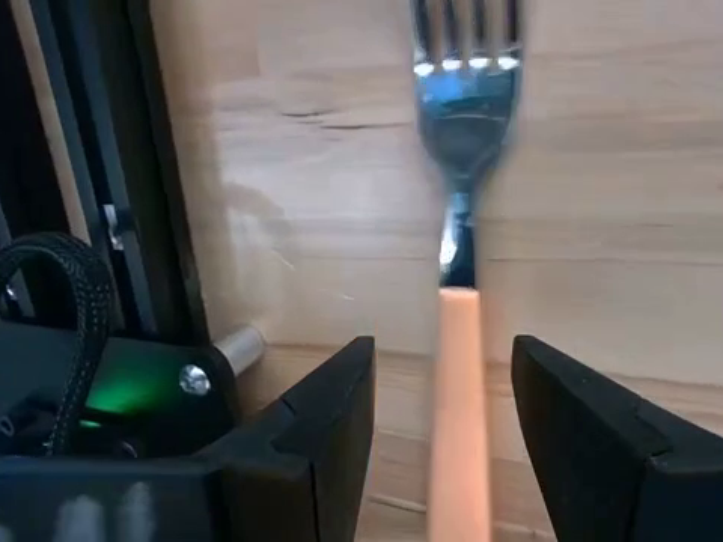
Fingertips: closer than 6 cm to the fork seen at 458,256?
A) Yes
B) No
A
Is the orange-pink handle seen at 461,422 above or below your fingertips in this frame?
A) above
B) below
B
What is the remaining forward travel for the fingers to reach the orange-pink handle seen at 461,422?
1.3 cm
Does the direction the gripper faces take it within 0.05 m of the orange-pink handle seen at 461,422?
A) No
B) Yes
B
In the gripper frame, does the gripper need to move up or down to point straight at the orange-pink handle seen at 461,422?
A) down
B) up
A
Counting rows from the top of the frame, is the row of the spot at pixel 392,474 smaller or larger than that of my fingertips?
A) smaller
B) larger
B
